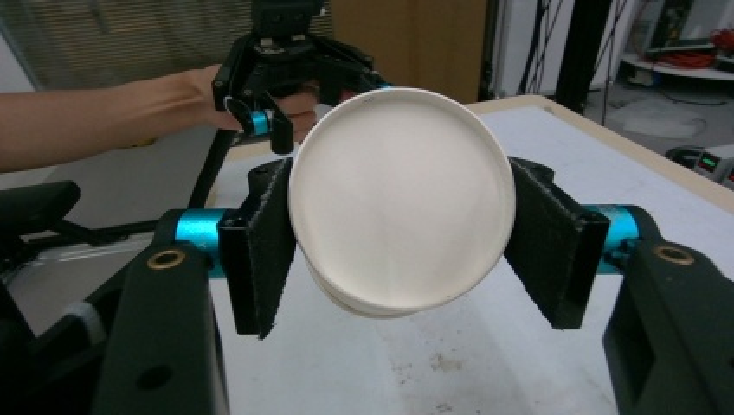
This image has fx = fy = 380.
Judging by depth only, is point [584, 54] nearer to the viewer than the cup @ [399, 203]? no
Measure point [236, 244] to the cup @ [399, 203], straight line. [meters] Close to 0.042 m.
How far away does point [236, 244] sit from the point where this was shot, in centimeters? It's roughly 7.5 cm from the lens.
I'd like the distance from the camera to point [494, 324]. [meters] Roughly 0.283 m.
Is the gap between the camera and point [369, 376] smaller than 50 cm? yes
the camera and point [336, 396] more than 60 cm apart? no
